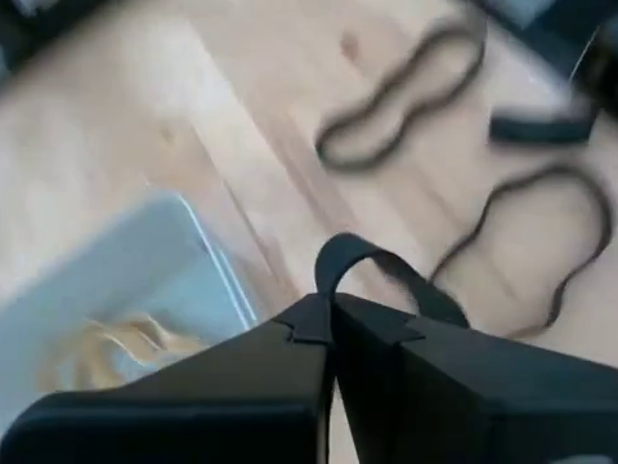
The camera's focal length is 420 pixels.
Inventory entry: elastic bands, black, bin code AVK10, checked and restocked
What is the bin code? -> AVK10
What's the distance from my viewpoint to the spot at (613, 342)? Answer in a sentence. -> The camera is 22.4 centimeters from the spot at (613, 342).
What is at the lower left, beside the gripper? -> It is a pale blue-grey container, like a tray or bin.
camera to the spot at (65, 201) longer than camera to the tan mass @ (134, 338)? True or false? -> true
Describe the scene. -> A black gripper holds a dark band above a light wooden surface. More dark bands lie on the wood, and a pale blue-grey container with tan, curled pieces in it sits to the left. The picture is rather blurry.
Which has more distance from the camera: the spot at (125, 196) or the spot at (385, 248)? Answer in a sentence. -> The spot at (125, 196) lies farther out.
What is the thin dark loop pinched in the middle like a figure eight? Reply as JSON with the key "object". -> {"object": "rubber band"}
